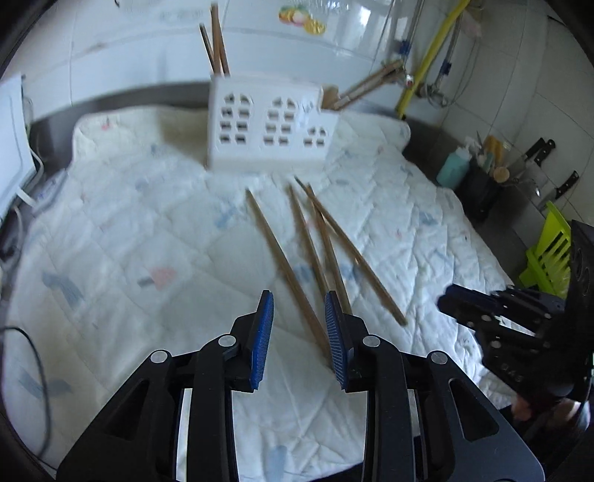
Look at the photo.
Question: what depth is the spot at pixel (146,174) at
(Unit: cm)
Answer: 27.7 centimeters

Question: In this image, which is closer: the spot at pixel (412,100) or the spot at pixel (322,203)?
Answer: the spot at pixel (322,203)

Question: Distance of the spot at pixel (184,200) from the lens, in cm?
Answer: 25.5 centimeters

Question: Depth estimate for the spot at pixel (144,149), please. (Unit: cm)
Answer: 32.2 centimeters

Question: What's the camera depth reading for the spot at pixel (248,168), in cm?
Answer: 32.2 centimeters

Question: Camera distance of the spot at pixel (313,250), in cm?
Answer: 24.1 centimeters

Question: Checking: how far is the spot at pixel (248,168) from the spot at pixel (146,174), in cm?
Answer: 15.9 centimeters

